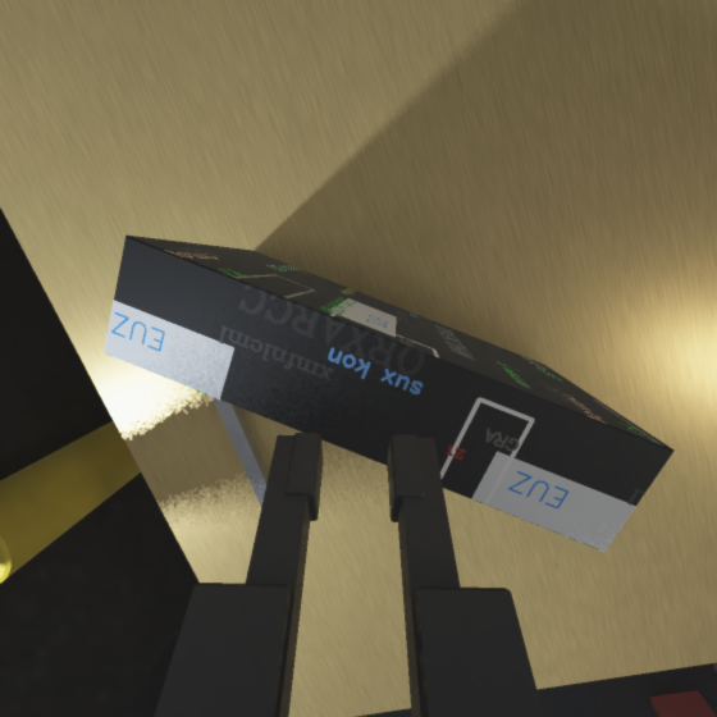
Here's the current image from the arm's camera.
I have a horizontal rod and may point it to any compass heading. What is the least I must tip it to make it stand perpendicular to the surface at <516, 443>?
90°
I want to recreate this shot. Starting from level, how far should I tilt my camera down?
75°
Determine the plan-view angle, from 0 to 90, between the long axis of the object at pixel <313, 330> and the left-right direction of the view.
21°
